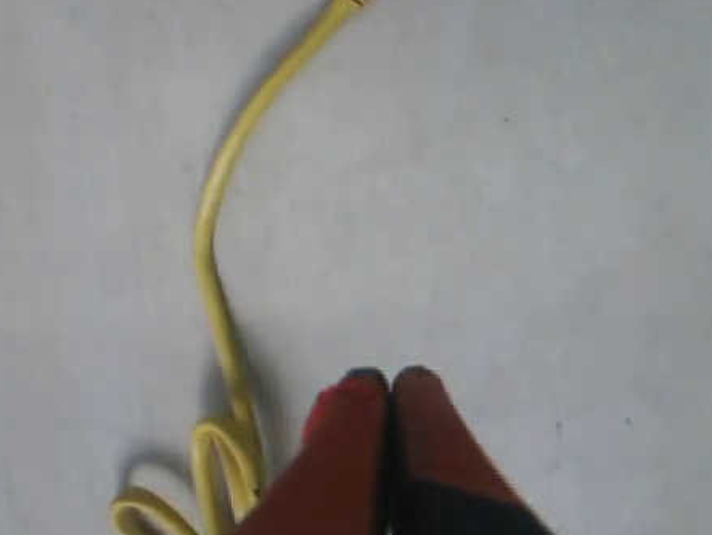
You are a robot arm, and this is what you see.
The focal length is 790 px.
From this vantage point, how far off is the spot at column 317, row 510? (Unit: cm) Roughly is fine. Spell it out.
Eight centimetres
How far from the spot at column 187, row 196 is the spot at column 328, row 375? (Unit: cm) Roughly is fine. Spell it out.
Six centimetres
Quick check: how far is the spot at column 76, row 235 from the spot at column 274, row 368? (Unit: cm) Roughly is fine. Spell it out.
Seven centimetres
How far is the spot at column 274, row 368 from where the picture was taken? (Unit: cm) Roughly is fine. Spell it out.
Twenty-two centimetres
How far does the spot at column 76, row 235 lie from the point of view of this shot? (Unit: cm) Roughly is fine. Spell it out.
Twenty-three centimetres
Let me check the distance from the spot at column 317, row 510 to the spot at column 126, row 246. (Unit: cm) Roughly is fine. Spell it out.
Sixteen centimetres
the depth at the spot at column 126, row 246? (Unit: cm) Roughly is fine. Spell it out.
Twenty-two centimetres
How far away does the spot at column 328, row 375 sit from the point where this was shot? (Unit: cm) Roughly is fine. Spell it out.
Twenty-two centimetres
